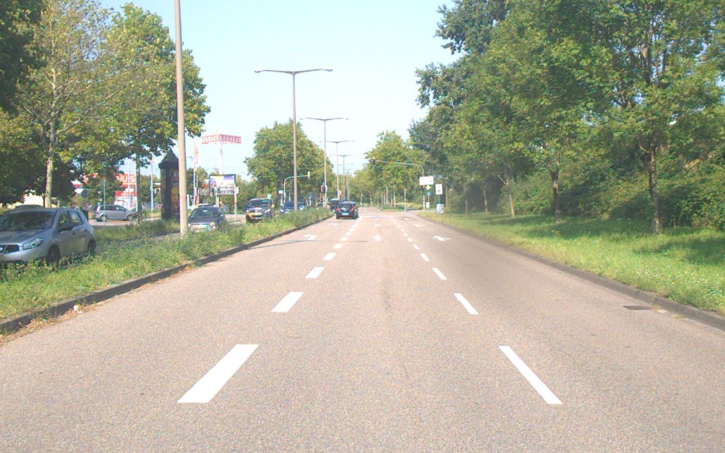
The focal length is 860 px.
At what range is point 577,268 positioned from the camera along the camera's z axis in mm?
19785

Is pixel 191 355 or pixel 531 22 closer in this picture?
pixel 191 355

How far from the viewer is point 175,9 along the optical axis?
79.4ft

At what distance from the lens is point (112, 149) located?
49926mm

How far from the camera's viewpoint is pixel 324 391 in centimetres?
742

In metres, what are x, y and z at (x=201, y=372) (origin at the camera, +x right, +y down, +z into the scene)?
(-1.53, 1.32, 8.22)

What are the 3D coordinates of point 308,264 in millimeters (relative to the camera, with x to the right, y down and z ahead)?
(-1429, 966, 22716)

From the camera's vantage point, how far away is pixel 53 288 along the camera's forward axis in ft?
41.9

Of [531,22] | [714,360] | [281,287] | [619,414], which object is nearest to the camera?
[619,414]

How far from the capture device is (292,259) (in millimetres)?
24913

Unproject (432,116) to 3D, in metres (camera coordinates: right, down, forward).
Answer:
(6.43, -9.58, 78.05)

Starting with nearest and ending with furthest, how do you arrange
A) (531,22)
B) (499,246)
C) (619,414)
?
(619,414) → (531,22) → (499,246)

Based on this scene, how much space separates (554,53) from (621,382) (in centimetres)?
1904

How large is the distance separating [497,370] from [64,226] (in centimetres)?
1494

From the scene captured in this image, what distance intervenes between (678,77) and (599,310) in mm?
16437

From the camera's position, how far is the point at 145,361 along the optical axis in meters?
8.81

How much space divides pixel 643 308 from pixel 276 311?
230 inches

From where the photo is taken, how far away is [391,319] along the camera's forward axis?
12218 mm

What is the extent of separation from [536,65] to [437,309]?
48.9ft

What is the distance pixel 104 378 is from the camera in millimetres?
7896

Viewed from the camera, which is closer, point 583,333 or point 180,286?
point 583,333

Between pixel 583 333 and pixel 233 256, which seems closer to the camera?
pixel 583 333

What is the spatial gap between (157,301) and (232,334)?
3.92 meters
